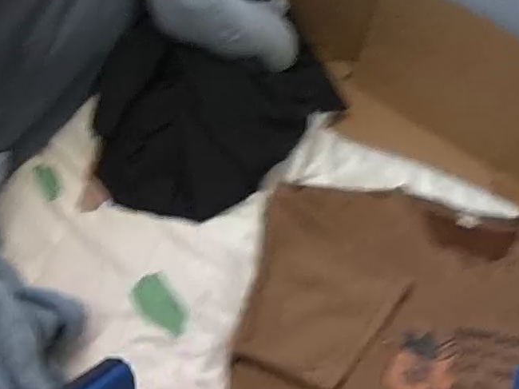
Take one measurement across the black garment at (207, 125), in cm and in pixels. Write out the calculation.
Real size ≈ 23.8 cm
Endpoints: (97, 105), (296, 142)
Size in pixels = √((296 - 97)² + (142 - 105)²) = 202 px
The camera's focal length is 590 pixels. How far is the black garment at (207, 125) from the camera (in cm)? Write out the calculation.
Distance from the camera = focal length · real size / size in pixels = 590 · 23.8 / 202 = 69.5 cm
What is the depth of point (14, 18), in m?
0.506
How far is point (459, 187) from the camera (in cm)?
81.7
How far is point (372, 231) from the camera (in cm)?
71.1
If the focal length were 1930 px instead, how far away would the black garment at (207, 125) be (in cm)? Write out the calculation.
Distance from the camera = focal length · real size / size in pixels = 1930 · 23.8 / 202 = 227.4 cm
